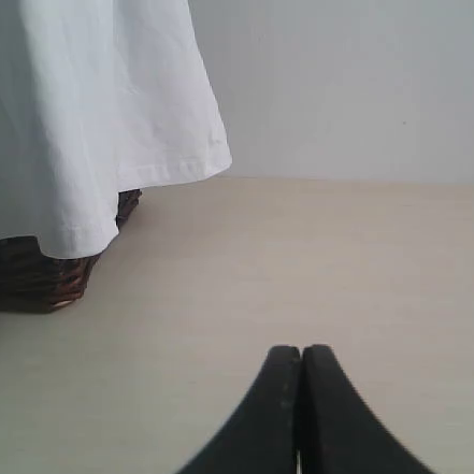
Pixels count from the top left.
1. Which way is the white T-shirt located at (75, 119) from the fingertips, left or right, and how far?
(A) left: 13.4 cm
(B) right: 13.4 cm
(A)
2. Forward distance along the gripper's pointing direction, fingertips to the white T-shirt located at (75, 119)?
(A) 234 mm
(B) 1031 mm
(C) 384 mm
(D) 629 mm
(A)
